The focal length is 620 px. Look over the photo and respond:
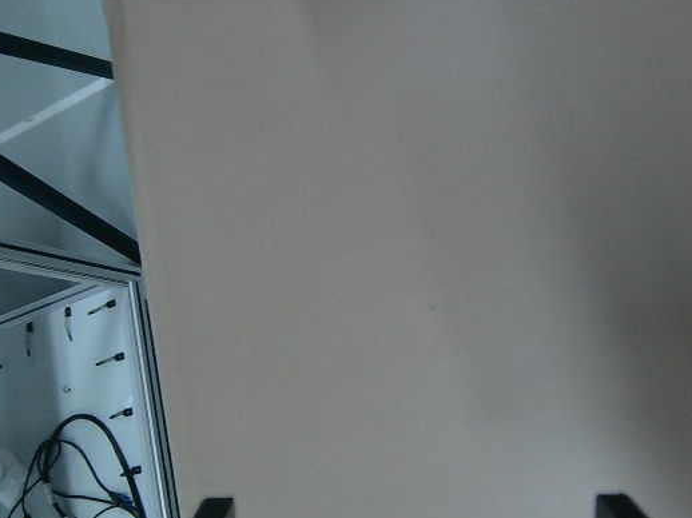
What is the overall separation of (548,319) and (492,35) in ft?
0.75

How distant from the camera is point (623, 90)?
0.45 meters

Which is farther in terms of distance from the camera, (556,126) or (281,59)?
(281,59)

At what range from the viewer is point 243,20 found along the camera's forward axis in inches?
23.10

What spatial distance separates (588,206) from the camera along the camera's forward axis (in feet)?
1.46

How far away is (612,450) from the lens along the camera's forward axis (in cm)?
41.3

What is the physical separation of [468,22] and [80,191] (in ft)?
4.89

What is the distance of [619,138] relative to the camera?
44.4 centimetres

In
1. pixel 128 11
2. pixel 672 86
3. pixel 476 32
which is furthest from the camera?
pixel 128 11

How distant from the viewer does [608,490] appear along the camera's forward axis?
41.0 centimetres

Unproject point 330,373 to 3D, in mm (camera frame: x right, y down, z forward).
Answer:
(-12, 93, 501)

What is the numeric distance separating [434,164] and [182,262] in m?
0.25

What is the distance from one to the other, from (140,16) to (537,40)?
0.40 metres

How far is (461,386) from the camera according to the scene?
460 millimetres

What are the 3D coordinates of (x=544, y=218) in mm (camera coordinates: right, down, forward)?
(148, -30, 456)

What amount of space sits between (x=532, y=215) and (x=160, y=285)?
1.108ft

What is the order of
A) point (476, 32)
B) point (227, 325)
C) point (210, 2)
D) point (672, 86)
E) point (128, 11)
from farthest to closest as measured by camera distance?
point (128, 11) → point (210, 2) → point (227, 325) → point (476, 32) → point (672, 86)

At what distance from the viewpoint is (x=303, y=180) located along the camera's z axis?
538mm

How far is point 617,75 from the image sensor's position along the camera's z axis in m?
0.45

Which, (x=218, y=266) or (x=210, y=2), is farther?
(x=210, y=2)

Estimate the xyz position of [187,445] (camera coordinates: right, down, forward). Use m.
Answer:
(-0.138, 0.163, 0.539)

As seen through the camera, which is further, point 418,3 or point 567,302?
point 418,3

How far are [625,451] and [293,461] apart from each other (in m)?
0.25
